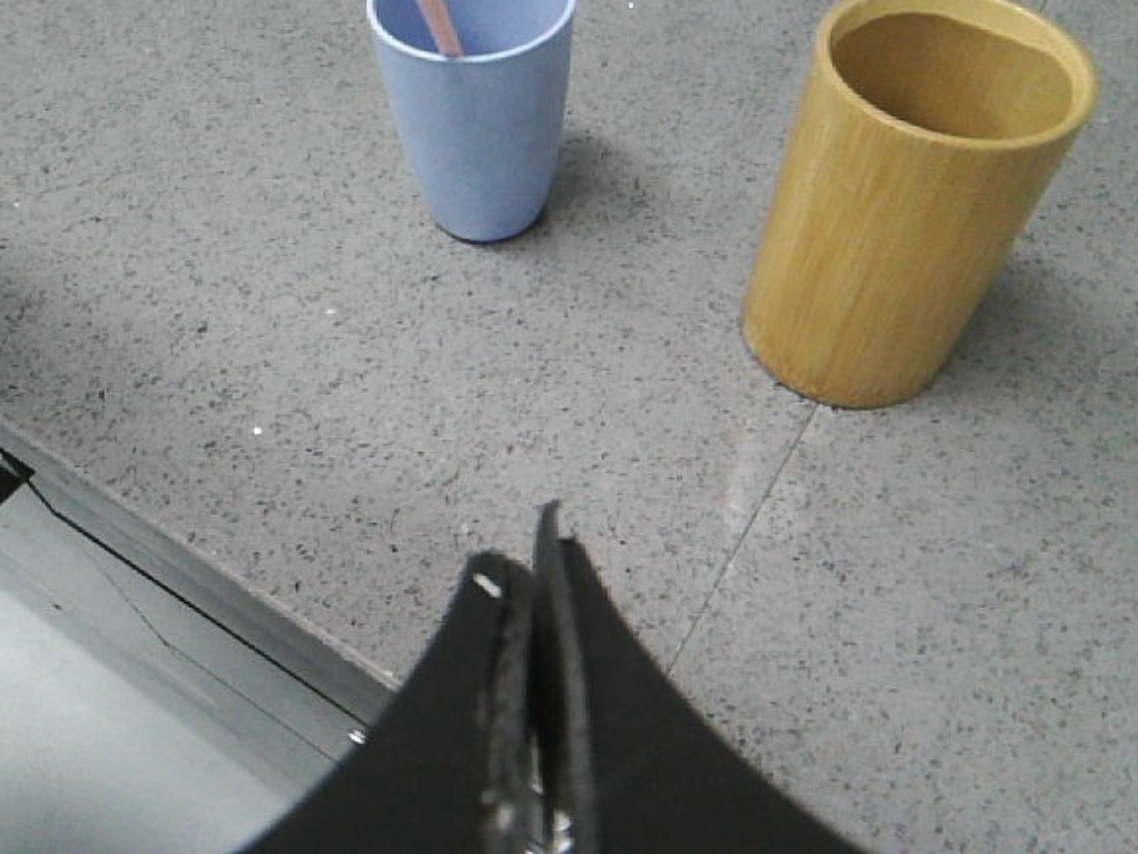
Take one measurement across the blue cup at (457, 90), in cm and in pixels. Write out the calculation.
Actual span ≈ 6.8 cm
Edges: (387, 90), (565, 90)
Span in pixels = 565 - 387 = 178 px
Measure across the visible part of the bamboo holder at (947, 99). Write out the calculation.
Actual span ≈ 7.8 cm
Edges: (793, 130), (1006, 254)
Span in pixels = sqrt((1006 - 793)^2 + (254 - 130)^2) = 246 px
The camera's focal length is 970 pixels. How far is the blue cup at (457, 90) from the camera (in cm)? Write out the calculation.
Depth = focal length * actual span / span in pixels = 970 * 6.8 / 178 = 37.1 cm
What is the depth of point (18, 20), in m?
0.545
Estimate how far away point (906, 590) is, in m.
0.331
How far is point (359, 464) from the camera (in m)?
0.366
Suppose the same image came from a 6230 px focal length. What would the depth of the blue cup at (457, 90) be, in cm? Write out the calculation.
Depth = focal length * actual span / span in pixels = 6230 * 6.8 / 178 = 238.0 cm
